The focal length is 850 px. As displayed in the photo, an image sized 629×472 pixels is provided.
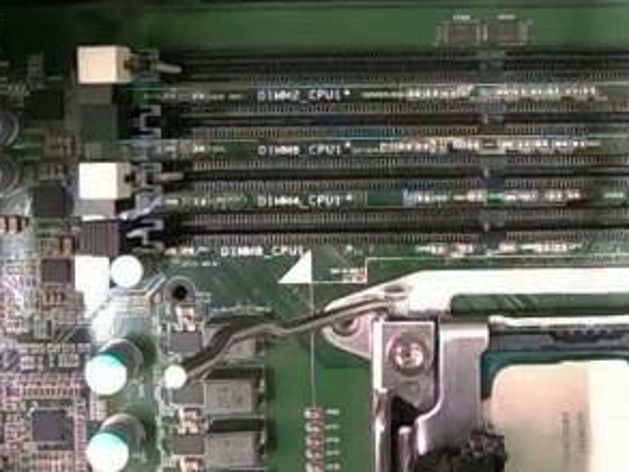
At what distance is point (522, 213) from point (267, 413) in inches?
2.54

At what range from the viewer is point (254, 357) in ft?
0.566

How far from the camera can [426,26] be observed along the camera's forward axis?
0.163 meters

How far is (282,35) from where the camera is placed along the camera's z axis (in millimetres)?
165

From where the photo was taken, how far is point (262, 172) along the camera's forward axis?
16.8cm

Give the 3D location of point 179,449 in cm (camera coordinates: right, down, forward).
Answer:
(-2.6, 4.2, 17.7)

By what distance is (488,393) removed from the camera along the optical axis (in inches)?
6.47

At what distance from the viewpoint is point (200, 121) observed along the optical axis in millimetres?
167

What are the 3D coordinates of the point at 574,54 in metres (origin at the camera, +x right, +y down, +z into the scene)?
(0.051, -0.035, 0.160)

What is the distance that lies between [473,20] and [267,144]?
0.154 ft

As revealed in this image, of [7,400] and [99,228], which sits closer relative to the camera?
[99,228]

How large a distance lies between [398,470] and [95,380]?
60mm

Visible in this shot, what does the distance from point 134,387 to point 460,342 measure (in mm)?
65

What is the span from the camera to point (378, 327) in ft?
0.547

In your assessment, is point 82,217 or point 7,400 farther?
point 7,400

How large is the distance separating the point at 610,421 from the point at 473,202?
0.049 meters

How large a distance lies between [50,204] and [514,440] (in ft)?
0.333

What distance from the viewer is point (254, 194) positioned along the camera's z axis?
169 millimetres

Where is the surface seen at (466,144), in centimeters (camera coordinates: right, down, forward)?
(3.0, -1.8, 16.4)

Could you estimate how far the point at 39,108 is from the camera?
172 millimetres
